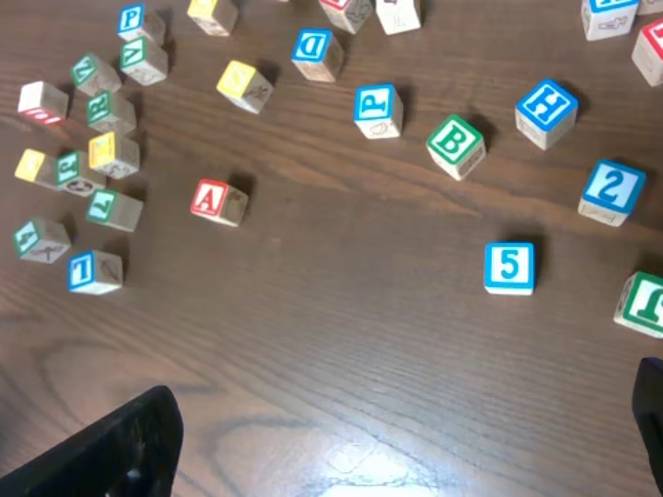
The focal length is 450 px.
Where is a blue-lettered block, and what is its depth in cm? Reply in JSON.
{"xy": [510, 256], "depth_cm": 28.4}
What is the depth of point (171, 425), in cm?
9.4
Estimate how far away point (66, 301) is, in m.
0.42
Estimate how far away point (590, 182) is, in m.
0.28
